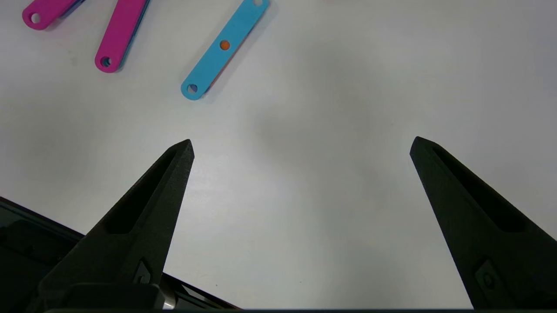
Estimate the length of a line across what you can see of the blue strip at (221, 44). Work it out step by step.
True size ≈ 2.0 cm
Opposite edges: (215, 40), (233, 53)
Size in pixels = √((233 − 215)² + (53 − 40)²) = 22 px
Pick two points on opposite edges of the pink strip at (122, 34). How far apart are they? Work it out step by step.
True size ≈ 2.3 cm
Opposite edges: (107, 28), (132, 38)
Size in pixels = √((132 − 107)² + (38 − 28)²) = 27 px
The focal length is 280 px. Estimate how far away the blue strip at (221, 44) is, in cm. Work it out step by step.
Distance = focal length × true size / size in pixels = 280 × 2.0 / 22 = 25.5 cm
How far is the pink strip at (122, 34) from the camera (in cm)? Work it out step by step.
Distance = focal length × true size / size in pixels = 280 × 2.3 / 27 = 23.9 cm
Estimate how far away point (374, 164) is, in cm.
29.4
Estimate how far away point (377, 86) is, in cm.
28.8
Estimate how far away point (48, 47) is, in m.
0.255
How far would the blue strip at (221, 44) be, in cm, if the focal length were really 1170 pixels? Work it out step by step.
Distance = focal length × true size / size in pixels = 1170 × 2.0 / 22 = 106.4 cm
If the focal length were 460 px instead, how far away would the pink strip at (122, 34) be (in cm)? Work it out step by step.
Distance = focal length × true size / size in pixels = 460 × 2.3 / 27 = 39.2 cm
